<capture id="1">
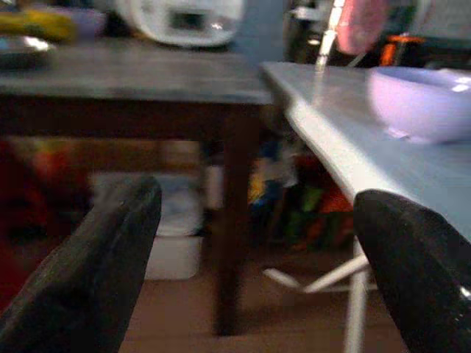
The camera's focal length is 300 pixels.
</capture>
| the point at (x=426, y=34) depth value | 79.0 cm |
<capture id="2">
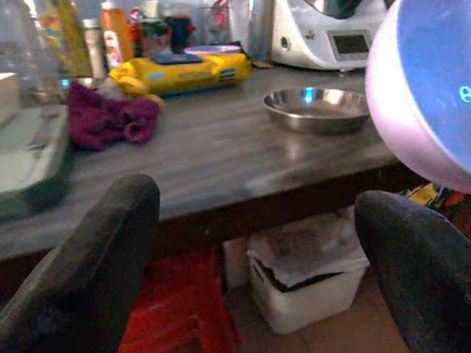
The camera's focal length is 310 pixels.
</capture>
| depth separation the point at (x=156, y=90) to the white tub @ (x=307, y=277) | 25.0 cm |
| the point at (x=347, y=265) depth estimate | 82.6 cm |
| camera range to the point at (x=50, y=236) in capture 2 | 22.4 cm |
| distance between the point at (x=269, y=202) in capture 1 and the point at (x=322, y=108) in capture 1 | 61.6 cm |
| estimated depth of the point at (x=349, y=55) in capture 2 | 74.2 cm |
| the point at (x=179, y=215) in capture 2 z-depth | 25.5 cm |
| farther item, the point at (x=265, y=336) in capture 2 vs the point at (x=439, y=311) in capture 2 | the point at (x=265, y=336) in capture 2 |
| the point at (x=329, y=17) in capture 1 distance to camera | 71.7 cm |
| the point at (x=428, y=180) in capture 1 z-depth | 25.7 cm |
